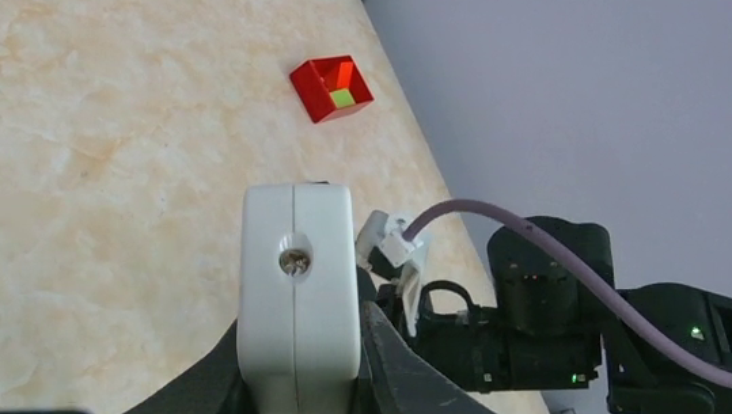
1. Give me the range from the camera to pixel column 615, row 53. (in centimetres)
78.5 cm.
2. Depth check: is pixel column 481, row 23 in front of pixel column 275, row 159 from the camera's point of view?
No.
3. 30 cm — is pixel column 65, row 18 closer than that to the camera?
No.
4. What's the z-distance of pixel column 291, row 356 from the camera, in centimetres?
9.6 cm.
5. closest to cam between pixel column 412, row 308 and pixel column 564, row 215?
Pixel column 412, row 308.
6. how far pixel column 615, row 53 from pixel column 481, row 23
(in centimetres)
19.0 cm.
7. Calculate the distance from pixel column 65, row 18 to pixel column 291, row 356. (in centimetres)
47.0 cm.
